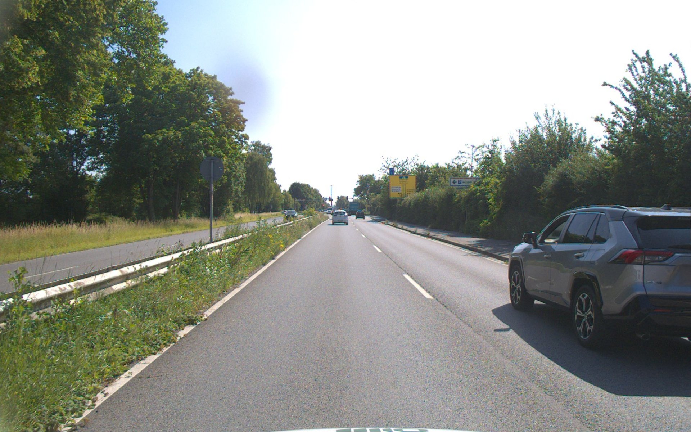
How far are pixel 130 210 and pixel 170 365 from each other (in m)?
72.1

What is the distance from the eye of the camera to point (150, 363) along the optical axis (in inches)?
234

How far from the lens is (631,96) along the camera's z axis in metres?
16.7

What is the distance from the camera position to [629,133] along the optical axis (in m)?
16.0

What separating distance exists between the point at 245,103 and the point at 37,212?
73.5ft

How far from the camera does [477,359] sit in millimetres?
6362

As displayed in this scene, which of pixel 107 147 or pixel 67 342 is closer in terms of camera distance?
pixel 67 342

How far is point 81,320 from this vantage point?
568 cm

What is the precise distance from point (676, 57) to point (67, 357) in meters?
13.8

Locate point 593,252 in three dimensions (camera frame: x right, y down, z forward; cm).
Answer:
(294, 46, 705)

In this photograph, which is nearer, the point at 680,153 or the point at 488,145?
the point at 680,153

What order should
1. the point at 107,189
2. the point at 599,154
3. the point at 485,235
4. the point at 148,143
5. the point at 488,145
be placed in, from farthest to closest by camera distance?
the point at 107,189 > the point at 148,143 > the point at 488,145 > the point at 485,235 > the point at 599,154

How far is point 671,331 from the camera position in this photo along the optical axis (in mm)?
5505

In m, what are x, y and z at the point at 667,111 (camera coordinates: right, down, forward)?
(8.43, -2.57, 15.47)

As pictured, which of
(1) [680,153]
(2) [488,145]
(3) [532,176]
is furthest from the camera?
(2) [488,145]

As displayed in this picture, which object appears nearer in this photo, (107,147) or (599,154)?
(599,154)

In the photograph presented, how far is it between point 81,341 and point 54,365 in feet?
3.77

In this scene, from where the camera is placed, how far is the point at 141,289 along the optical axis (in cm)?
766

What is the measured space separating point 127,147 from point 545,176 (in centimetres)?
4241

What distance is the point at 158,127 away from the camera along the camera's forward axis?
54.6 m

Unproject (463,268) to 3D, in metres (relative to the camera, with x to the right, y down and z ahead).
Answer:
(3.27, 1.54, 16.84)

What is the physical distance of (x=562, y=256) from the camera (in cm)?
803

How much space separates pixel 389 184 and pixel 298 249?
5639cm
